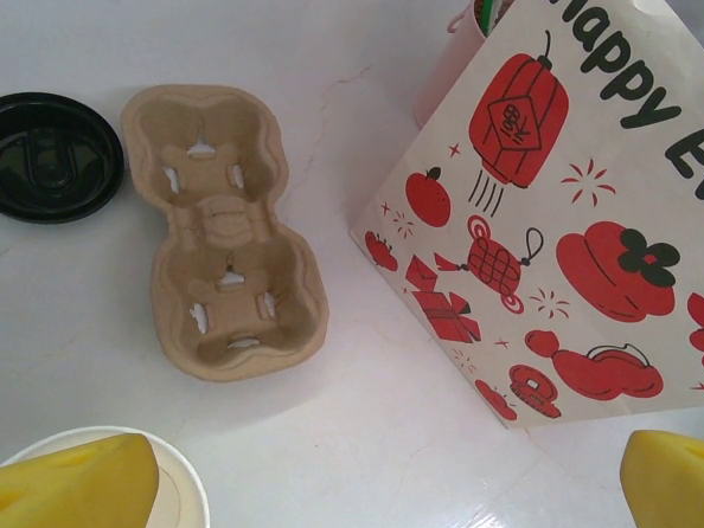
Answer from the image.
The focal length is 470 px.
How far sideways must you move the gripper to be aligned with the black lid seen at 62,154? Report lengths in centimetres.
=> 22.2cm to the left
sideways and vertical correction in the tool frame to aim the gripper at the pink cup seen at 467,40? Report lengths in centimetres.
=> 6.6cm to the right and 8.7cm up
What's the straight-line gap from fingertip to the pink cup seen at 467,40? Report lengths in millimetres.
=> 364mm
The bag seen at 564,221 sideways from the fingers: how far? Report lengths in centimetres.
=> 8.9cm to the right
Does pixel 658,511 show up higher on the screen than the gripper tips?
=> nope
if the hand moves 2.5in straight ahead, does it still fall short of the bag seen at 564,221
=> yep
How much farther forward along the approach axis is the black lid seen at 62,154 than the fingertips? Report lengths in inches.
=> 10.0in
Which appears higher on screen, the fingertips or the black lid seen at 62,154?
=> the black lid seen at 62,154
